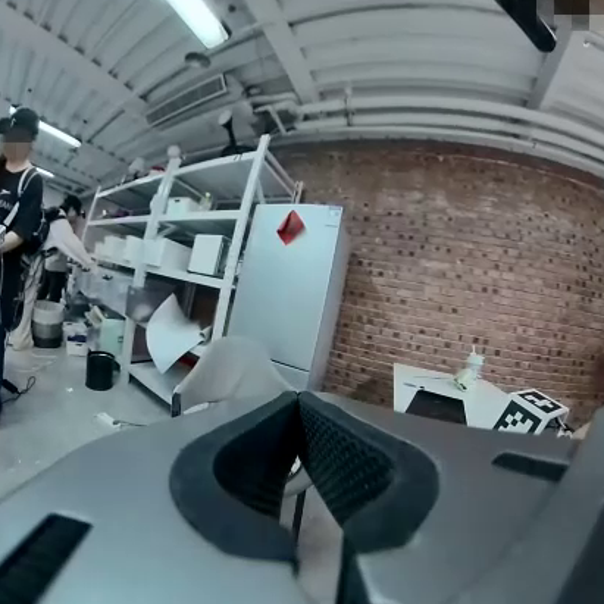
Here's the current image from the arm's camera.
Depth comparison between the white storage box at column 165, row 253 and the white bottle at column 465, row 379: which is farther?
the white storage box

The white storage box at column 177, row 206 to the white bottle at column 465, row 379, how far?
~214.0 cm

